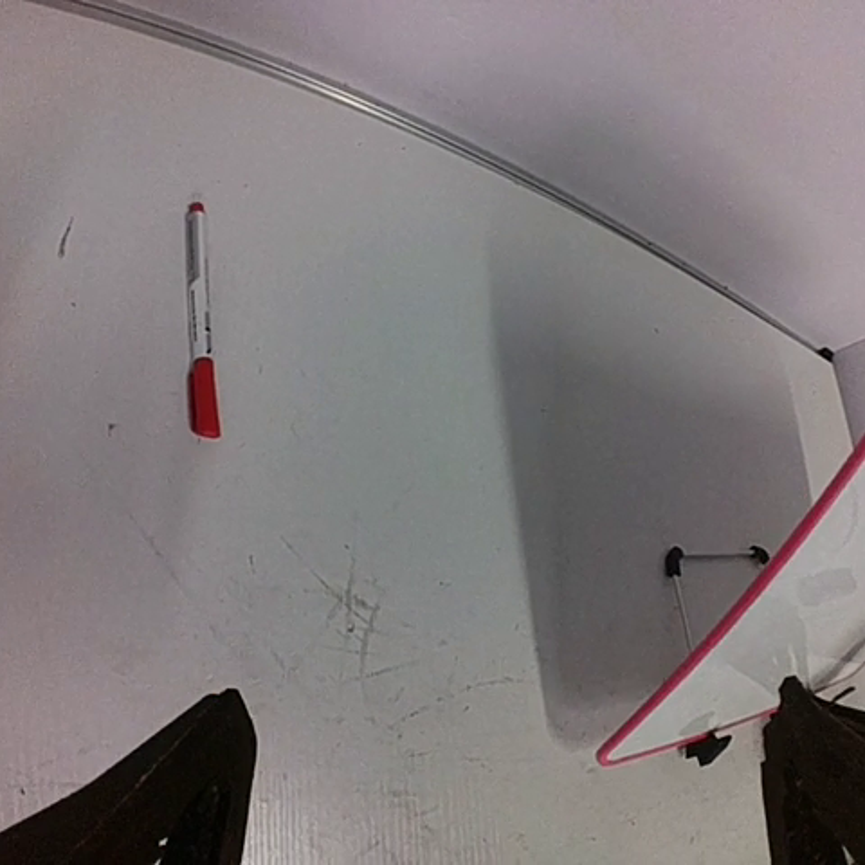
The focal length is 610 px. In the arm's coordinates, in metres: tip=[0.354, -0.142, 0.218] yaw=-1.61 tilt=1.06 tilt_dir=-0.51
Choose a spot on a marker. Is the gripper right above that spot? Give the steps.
Marker: at (204, 397)
Spot straight below the gripper: (218, 690)
Offset right in the picture ≈ -0.031 m
Offset up in the picture ≈ 0.140 m
Picture right, in the arm's axes = (cos(yaw), sin(yaw)) = (cos(-1.61), sin(-1.61)) = (-0.039, -0.999)
Picture up, in the arm's axes = (-sin(yaw), cos(yaw)) = (0.999, -0.039)
Move = offset right * picture right + offset up * picture up = -0.031 * (-0.039, -0.999) + 0.140 * (0.999, -0.039) = (0.141, 0.026) m
Goal = tip + move = (0.354, -0.142) + (0.141, 0.026) = (0.495, -0.116) m
Distance to move = sqrt(0.141^2 + 0.026^2) = 0.143 m
Lined up (within 0.02 m)? 0.143 >= 0.02, so no
